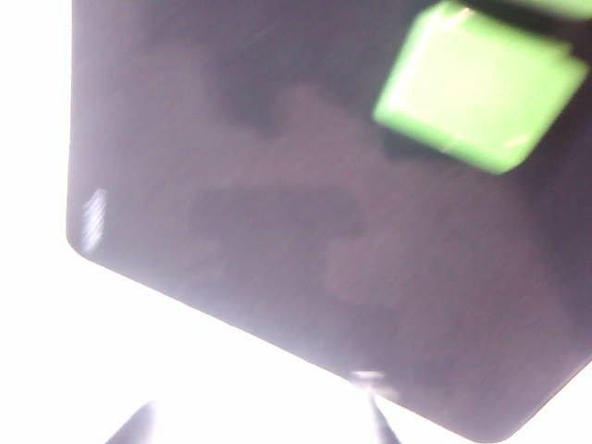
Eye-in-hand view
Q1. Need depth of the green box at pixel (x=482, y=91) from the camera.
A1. 12 centimetres

